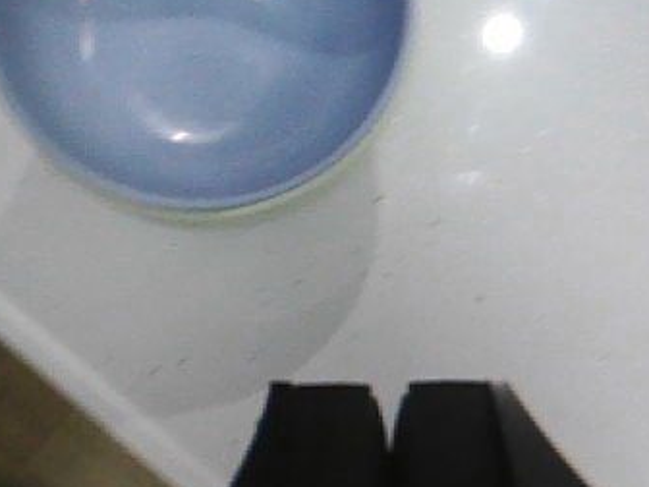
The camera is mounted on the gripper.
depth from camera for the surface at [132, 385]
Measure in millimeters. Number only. 337
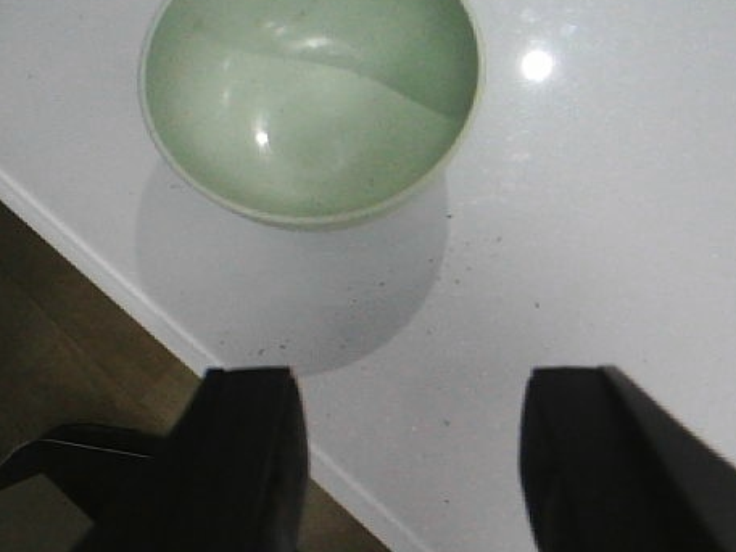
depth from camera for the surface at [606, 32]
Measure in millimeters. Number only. 373
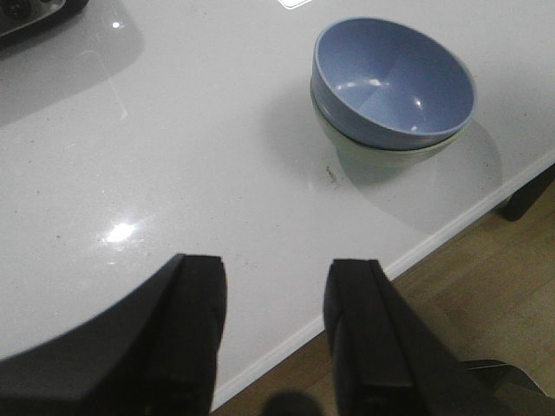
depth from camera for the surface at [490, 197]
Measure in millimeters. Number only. 359
